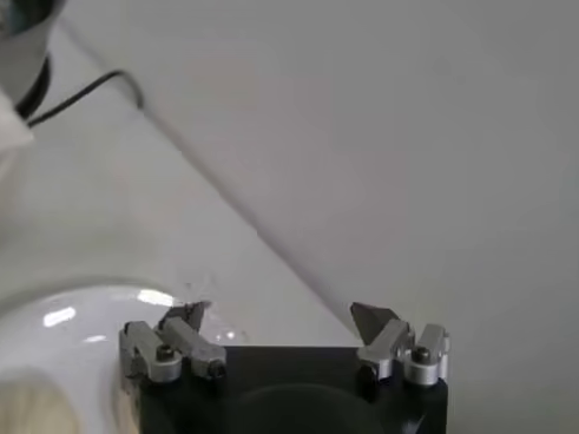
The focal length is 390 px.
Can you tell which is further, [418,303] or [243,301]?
[418,303]

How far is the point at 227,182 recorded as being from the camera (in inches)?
20.87

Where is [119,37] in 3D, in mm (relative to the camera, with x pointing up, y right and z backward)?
(267, -253, -564)

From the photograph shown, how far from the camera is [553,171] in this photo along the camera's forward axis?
0.384 meters

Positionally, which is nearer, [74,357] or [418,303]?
[74,357]

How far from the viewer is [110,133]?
1.514 feet

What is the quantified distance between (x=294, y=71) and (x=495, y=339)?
39.5 cm

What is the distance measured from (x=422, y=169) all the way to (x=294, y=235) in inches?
7.40

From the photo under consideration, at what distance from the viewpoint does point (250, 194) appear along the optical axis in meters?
0.542

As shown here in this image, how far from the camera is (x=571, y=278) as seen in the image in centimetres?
40.9

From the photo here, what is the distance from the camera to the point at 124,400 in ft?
1.016

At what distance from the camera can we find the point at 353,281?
53.2cm

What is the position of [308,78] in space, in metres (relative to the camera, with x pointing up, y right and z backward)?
(0.165, 0.022, -0.472)

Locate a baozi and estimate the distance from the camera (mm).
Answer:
(4, 408), 258 mm

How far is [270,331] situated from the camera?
1.441ft

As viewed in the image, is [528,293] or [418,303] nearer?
[528,293]

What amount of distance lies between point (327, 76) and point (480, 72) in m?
0.159

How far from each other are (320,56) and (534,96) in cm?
22.0
